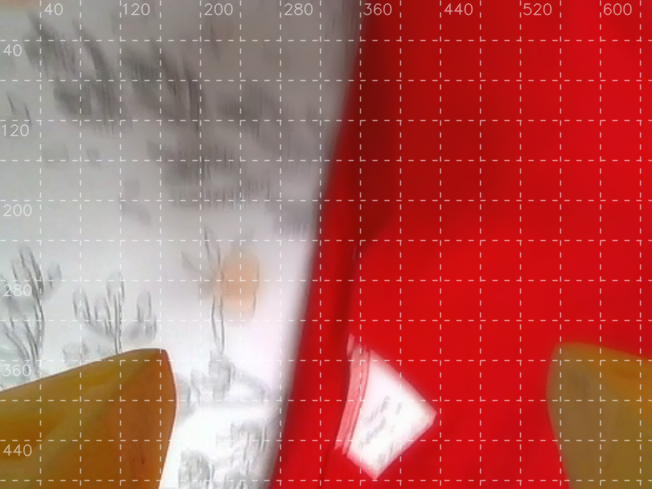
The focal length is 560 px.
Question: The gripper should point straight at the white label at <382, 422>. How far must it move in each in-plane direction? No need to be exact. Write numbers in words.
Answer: Right one centimetre / down seven centimetres.

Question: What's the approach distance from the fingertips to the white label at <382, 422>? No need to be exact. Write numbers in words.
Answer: Five centimetres.

